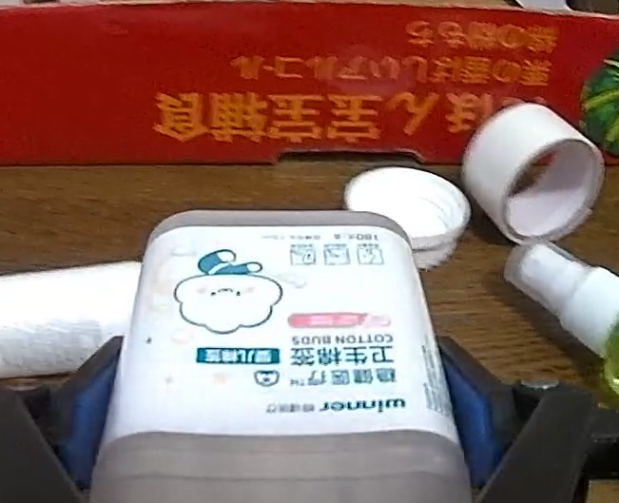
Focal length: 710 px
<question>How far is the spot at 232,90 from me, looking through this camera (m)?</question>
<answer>0.261 m.</answer>
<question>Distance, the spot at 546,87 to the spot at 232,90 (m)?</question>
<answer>0.125 m.</answer>
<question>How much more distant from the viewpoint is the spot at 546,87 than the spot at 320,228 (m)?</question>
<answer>0.115 m.</answer>
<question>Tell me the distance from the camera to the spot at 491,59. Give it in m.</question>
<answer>0.259 m.</answer>
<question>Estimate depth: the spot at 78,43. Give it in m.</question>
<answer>0.243 m.</answer>
